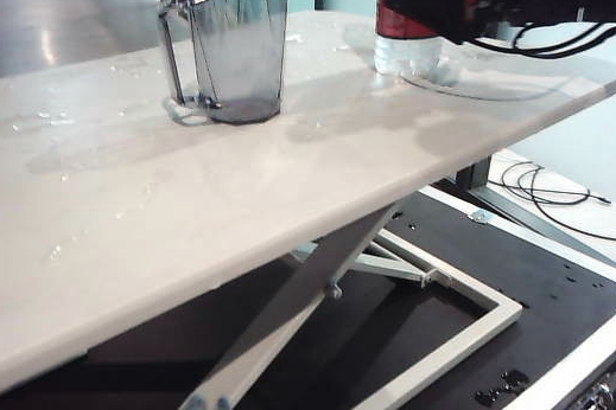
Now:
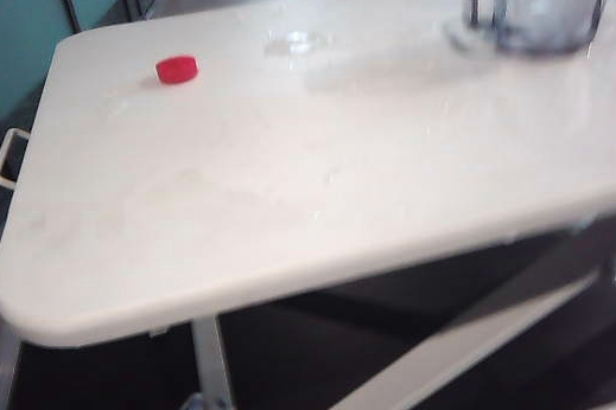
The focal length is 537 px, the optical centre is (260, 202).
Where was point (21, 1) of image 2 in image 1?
out of view
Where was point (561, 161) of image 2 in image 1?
[252, 214]
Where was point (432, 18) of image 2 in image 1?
[155, 92]
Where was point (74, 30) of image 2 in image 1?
out of view
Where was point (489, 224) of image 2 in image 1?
[192, 280]
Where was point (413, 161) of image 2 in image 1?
[129, 232]
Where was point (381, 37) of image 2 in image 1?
[107, 112]
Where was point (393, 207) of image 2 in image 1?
[107, 280]
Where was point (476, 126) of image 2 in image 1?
[186, 191]
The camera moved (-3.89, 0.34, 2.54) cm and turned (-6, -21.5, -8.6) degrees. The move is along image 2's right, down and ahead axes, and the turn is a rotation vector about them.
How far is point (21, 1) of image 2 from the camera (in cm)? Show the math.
Match in image 1: out of view, so can't triangulate
Depth ≈ 218.9 cm
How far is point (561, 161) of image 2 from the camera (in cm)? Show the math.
Match in image 1: (252, 214)
Lens distortion: small
With the camera's turn undone = (252, 214) rotated by (6, 21.5, 8.6) degrees = (465, 171)
Parallax in x = 465 - 561 = -96 px
Pixels from centre = 465 - 260 = 205 px
Depth = (focal length · move right - pixels from centre · move ahead) / parallax = (537 · (-3.89) - 205 · 2.54) / (-96) = (-2088.93 - 520.7) / (-96) = -2609.63 / (-96) = 27.2 cm
